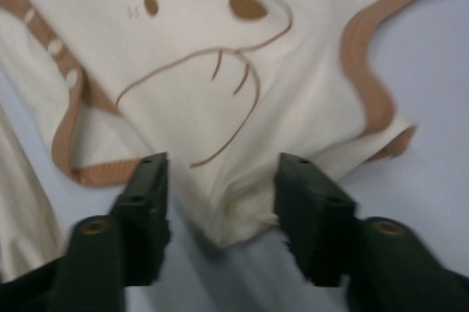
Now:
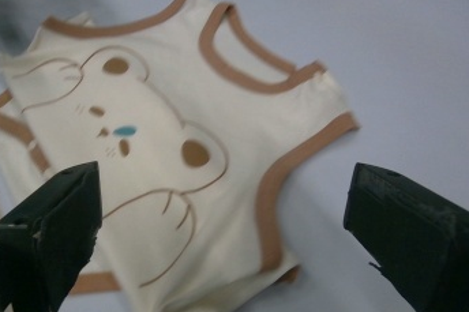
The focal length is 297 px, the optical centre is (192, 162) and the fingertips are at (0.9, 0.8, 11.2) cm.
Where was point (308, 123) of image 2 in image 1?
out of view
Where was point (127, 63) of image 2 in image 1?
out of view
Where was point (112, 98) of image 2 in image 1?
out of view
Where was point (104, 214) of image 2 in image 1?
[133, 82]
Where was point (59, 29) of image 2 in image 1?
out of view
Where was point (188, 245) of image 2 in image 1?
[253, 112]
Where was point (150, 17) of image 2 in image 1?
out of view
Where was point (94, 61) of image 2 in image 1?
out of view
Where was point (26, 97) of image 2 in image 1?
out of view
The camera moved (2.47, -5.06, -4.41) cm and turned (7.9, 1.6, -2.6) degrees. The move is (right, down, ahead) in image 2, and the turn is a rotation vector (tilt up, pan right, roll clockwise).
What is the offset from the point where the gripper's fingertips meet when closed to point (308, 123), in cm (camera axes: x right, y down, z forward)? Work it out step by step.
In image 1: out of view, so can't triangulate
Depth ≈ 22.6 cm
Right of the camera = (x - centre x) · depth / focal length = (308 - 192) · 22.6 / 297 = 8.8 cm
Down from the camera = (y - centre y) · depth / focal length = (123 - 162) · 22.6 / 297 = -3.0 cm
From the fingertips = (right, down, depth) - fingertips = (8.8, -3.0, 22.6) - (0.9, 0.8, 11.2) = (7.9, -3.8, 11.4) cm
Between the fingers? no
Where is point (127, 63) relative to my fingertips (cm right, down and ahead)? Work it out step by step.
In image 1: out of view, so can't triangulate
Depth ≈ 25.3 cm
Right of the camera = (x - centre x) · depth / focal length = (127 - 192) · 25.3 / 297 = -5.5 cm
Down from the camera = (y - centre y) · depth / focal length = (63 - 162) · 25.3 / 297 = -8.4 cm
From the fingertips = (right, down, depth) - fingertips = (-5.5, -8.4, 25.3) - (0.9, 0.8, 11.2) = (-6.4, -9.2, 14.1) cm
Between the fingers? no
